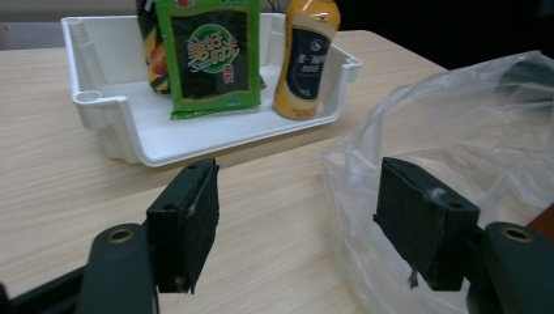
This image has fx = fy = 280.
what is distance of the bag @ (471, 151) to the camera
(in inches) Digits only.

13

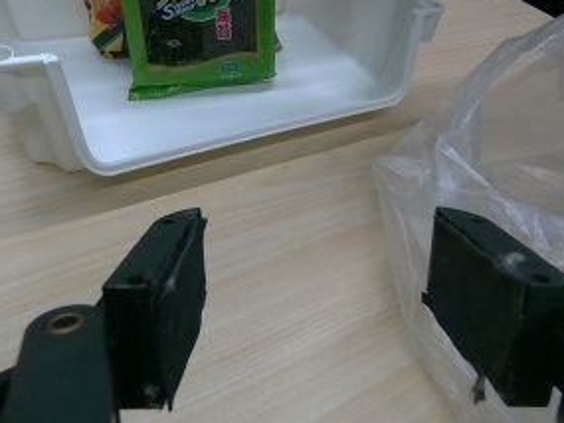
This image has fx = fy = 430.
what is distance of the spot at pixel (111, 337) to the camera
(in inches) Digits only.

3

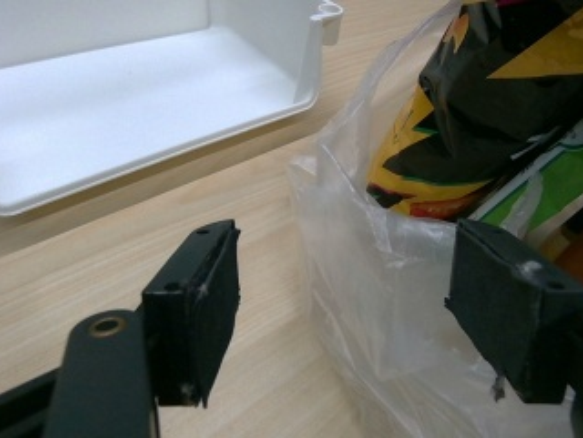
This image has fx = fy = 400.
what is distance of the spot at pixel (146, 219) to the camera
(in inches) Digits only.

10

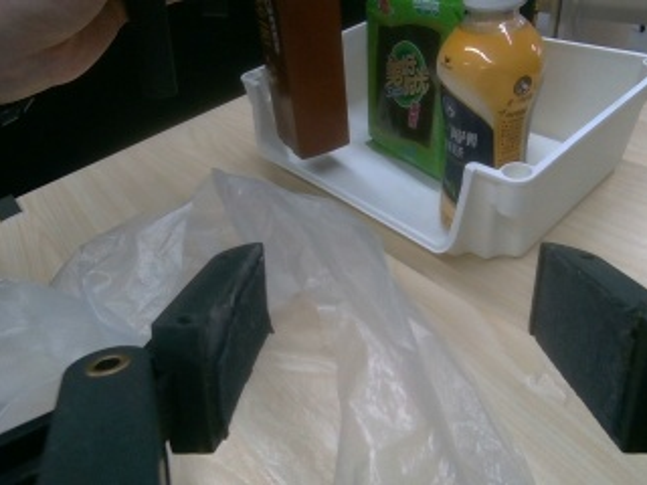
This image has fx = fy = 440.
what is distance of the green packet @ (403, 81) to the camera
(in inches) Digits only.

14

